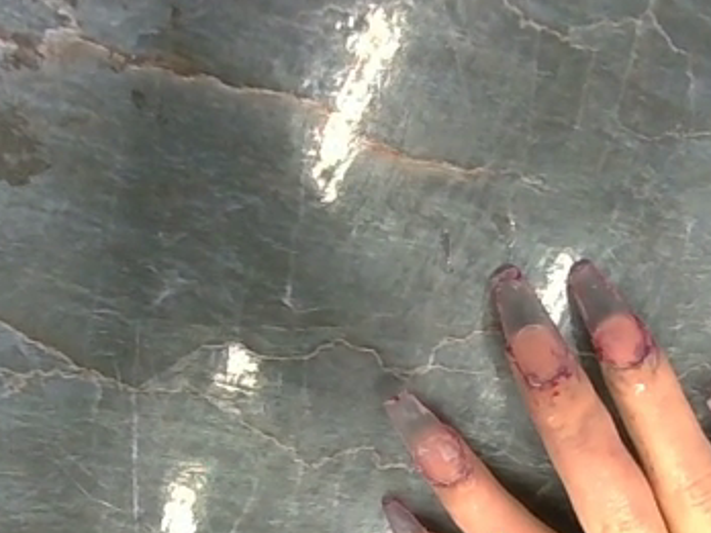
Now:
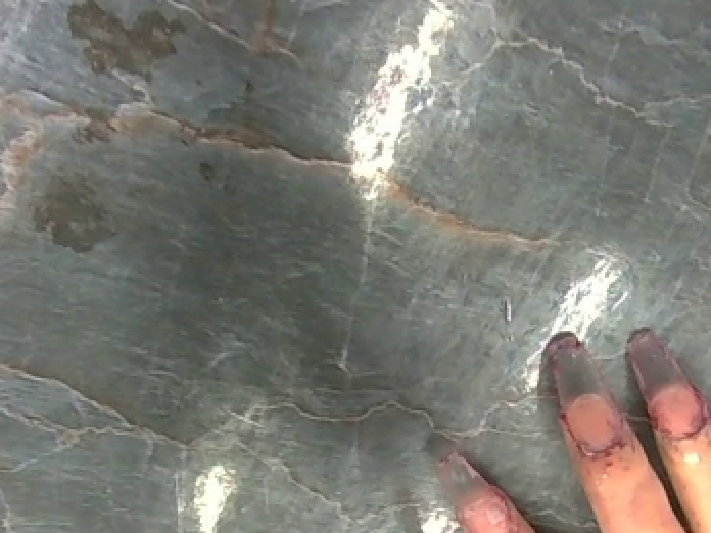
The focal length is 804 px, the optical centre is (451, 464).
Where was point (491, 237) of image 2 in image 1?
[426, 167]
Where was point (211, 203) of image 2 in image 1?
[145, 133]
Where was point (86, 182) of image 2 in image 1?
[17, 112]
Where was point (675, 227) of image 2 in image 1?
[607, 155]
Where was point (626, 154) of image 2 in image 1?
[553, 79]
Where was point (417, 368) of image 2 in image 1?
[362, 303]
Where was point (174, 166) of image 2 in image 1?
[105, 94]
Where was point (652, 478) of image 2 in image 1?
[600, 408]
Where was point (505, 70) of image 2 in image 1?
out of view
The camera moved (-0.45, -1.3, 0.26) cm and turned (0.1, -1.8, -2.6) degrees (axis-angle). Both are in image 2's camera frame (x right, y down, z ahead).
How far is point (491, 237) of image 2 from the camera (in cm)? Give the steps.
Same point in image 1: (426, 167)
Lens distortion: small
With the camera's turn undone = (426, 167) rotated by (-0.1, 1.8, 2.6) degrees = (465, 168)
Shift in y = 168 - 237 = -69 px
Pixels from centre = 168 - 464 = -296 px
Depth = (focal length * move down - pixels from centre * move ahead) / shift = (804 * (-1.3) - (-296) * 0.26) / (-69) = (-1045.2 - (-76.96)) / (-69) = -968.24 / (-69) = 14.0 cm
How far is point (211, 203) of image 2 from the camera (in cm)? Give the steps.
Same point in image 1: (145, 133)
Lens distortion: small
With the camera's turn undone = (145, 133) rotated by (-0.1, 1.8, 2.6) degrees = (189, 125)
Shift in y = 125 - 203 = -78 px
Pixels from centre = 125 - 464 = -339 px
Depth = (focal length * move down - pixels from centre * move ahead) / shift = (804 * (-1.3) - (-339) * 0.26) / (-78) = (-1045.2 - (-88.14)) / (-78) = -957.06 / (-78) = 12.3 cm
